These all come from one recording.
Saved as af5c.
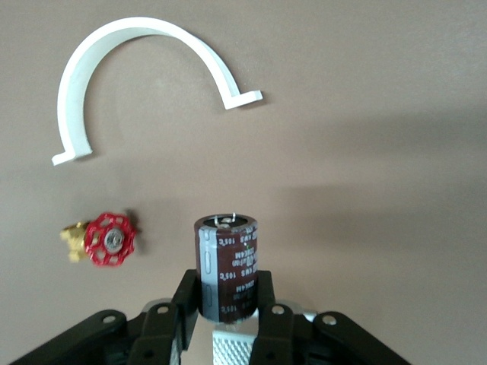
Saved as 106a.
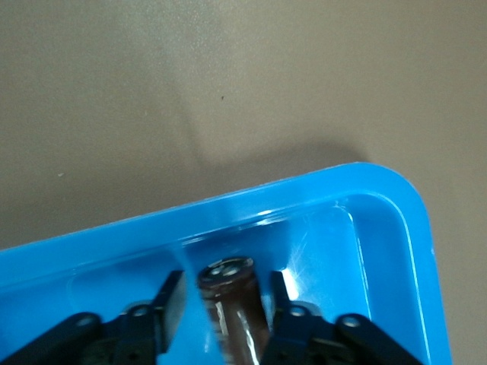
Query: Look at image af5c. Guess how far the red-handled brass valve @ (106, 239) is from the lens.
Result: 0.264 m
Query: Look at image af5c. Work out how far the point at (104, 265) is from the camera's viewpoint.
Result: 0.265 m
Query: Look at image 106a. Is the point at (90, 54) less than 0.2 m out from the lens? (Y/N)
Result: Y
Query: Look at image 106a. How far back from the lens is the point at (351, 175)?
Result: 0.128 m
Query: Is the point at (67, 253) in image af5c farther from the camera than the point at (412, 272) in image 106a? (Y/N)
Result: Y
